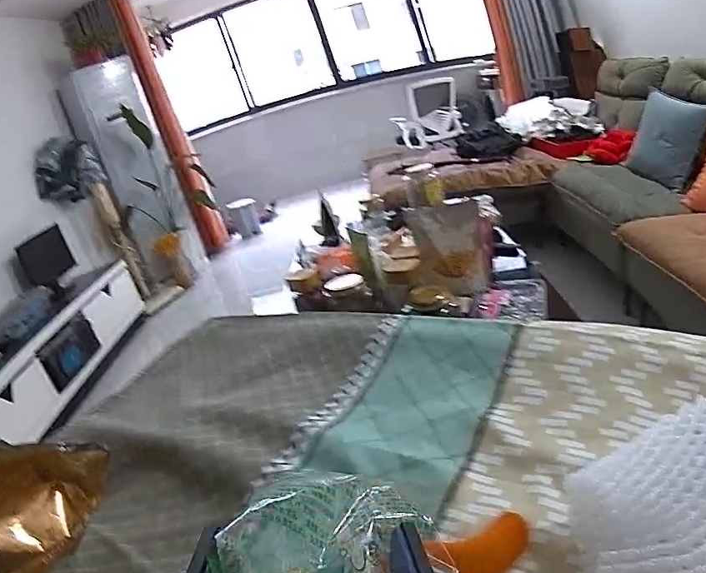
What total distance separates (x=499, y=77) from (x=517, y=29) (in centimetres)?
39.6

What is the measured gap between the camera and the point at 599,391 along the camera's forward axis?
0.25 m

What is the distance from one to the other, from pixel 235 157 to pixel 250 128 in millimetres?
311

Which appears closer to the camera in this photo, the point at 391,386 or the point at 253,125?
the point at 391,386

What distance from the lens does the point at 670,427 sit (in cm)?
18.1

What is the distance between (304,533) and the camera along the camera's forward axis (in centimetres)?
10.8

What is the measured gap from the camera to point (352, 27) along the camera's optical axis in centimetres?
432.6

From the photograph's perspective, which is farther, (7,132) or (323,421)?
(7,132)

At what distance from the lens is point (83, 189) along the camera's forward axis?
2.79 meters

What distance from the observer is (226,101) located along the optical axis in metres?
4.58

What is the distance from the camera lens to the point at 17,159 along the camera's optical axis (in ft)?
8.00

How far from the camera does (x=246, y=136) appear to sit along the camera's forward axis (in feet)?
15.04

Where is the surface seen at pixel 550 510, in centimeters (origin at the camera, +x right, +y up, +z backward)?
(8.7, -9.1, -19.3)

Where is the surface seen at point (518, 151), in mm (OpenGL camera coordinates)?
(820, 700, -2413)

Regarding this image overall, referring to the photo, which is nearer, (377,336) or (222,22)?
(377,336)

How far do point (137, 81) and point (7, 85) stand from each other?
90.8 centimetres

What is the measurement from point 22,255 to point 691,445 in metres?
2.75
